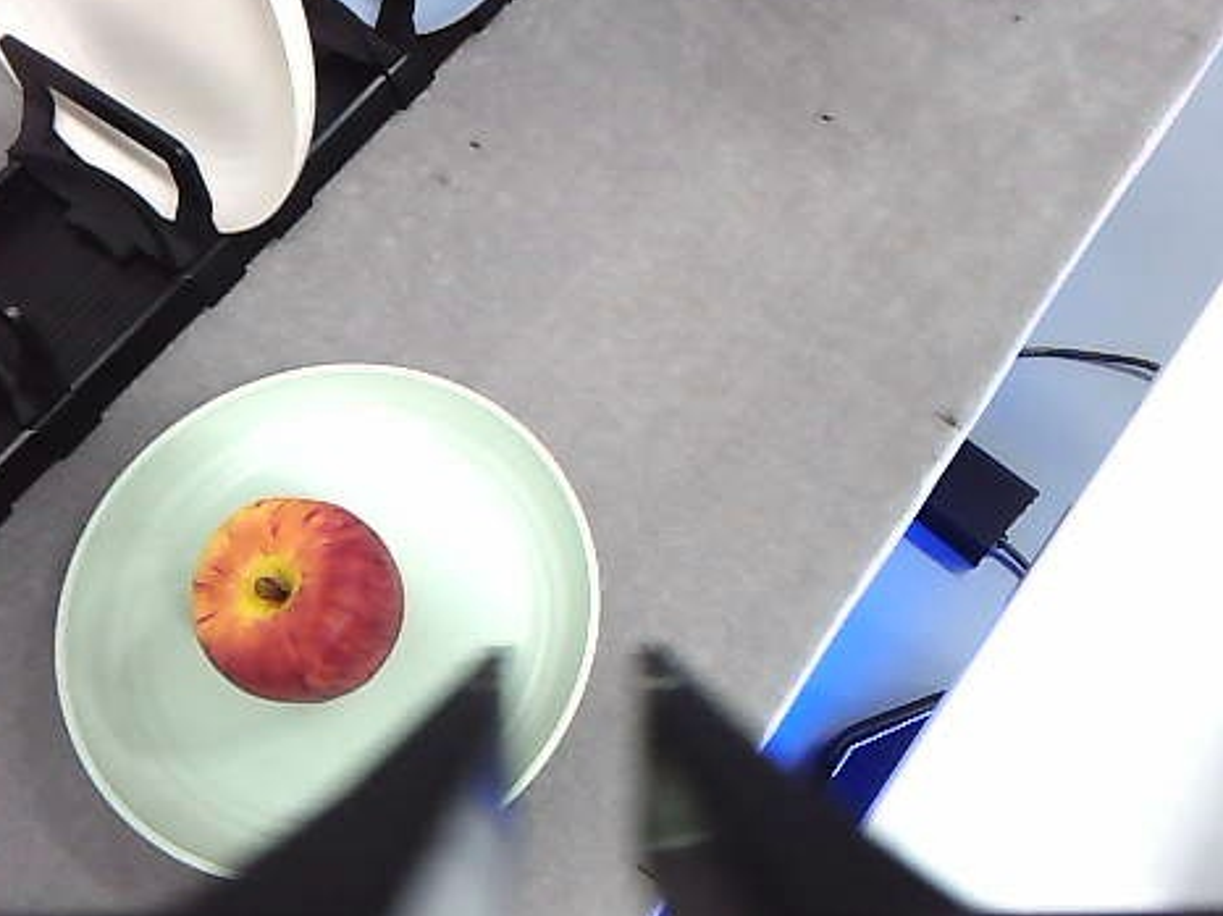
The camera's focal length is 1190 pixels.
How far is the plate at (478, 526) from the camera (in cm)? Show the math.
Actual size: about 20.2 cm
Opposite edges: (55, 676), (591, 534)
Size in the image = sqrt((591 - 55)^2 + (676 - 534)^2) = 554 px
Distance = focal length * actual size / size in the image = 1190 * 20.2 / 554 = 43.4 cm
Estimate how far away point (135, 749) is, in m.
0.437
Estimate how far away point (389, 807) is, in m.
0.092
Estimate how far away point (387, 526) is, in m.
0.476
